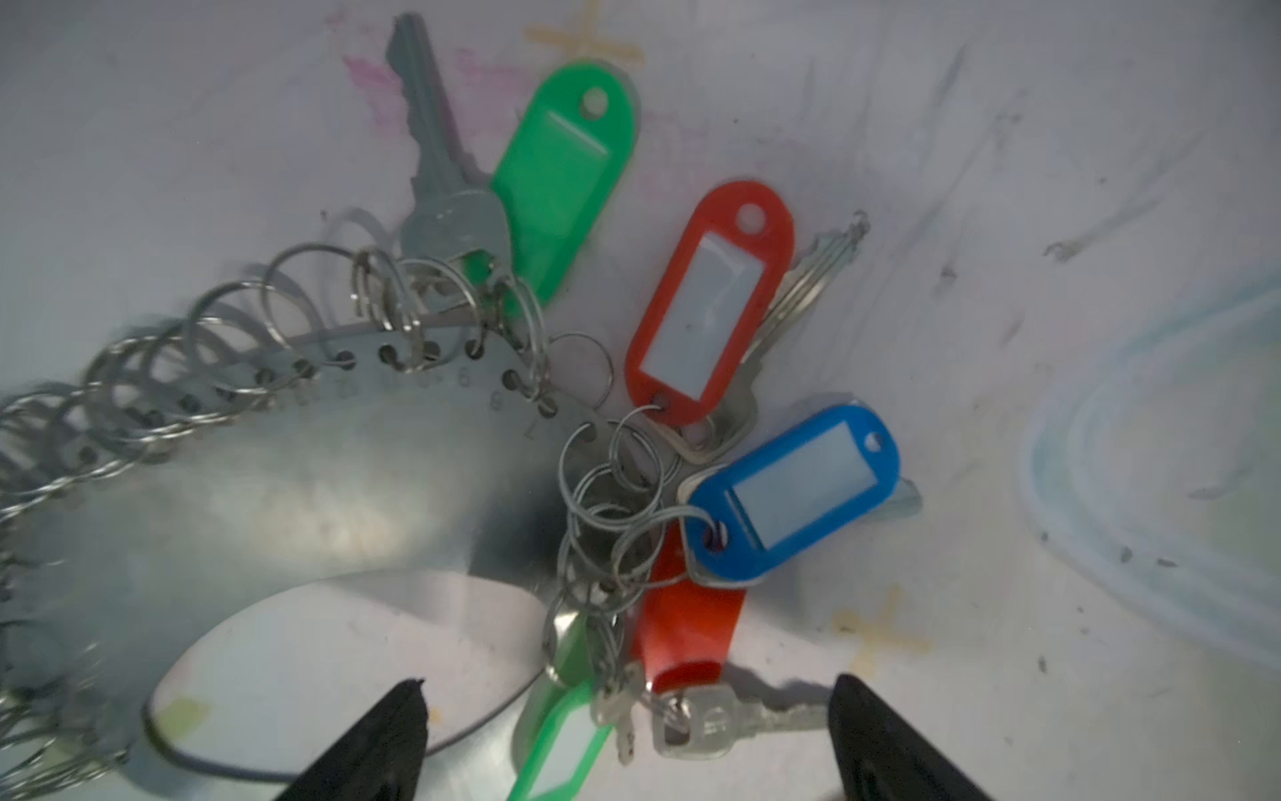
The breadth of the green tag near <567, 154> is about 2.3 cm.
Physically, the blue tag near <820, 474> is about 4.9 cm in length.
In camera coordinates, the blue tag near <820, 474> has a depth of 9.8 cm.
The camera is separated from the red tag near <727, 268> by 9.5 cm.
From where the picture was taken, the bare silver key near <727, 719> is about 10.9 cm away.
